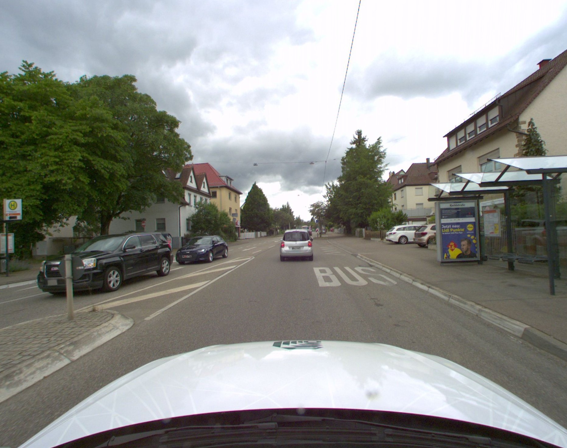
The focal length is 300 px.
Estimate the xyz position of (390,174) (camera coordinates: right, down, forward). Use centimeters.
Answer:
(2840, -1294, 7763)

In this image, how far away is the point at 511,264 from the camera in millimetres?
8268

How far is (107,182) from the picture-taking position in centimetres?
2059

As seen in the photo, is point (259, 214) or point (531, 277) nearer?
point (531, 277)

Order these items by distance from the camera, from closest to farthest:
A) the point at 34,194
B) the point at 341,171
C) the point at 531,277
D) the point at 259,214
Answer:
the point at 531,277 < the point at 34,194 < the point at 341,171 < the point at 259,214

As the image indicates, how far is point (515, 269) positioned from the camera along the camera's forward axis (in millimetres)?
8182

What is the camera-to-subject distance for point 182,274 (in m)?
11.3

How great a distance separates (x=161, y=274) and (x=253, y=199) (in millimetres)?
57086

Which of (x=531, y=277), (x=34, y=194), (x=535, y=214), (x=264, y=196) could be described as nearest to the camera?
(x=531, y=277)

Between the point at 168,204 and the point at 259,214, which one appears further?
the point at 259,214

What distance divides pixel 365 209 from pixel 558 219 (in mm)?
31938

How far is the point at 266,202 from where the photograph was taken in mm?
70184

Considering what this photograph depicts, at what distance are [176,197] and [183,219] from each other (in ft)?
16.7

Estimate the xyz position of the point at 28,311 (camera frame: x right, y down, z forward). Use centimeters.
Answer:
(-545, 185, 650)

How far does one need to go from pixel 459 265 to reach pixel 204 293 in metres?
8.08

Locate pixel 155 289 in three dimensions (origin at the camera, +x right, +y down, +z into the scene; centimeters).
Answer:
(-355, 179, 830)

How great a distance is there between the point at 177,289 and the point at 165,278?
2.53m

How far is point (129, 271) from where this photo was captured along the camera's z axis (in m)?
9.30

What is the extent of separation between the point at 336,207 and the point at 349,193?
2.91 meters

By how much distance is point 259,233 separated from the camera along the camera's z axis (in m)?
65.2

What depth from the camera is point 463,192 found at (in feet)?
27.7

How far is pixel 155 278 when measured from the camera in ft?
35.9

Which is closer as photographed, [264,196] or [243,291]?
[243,291]
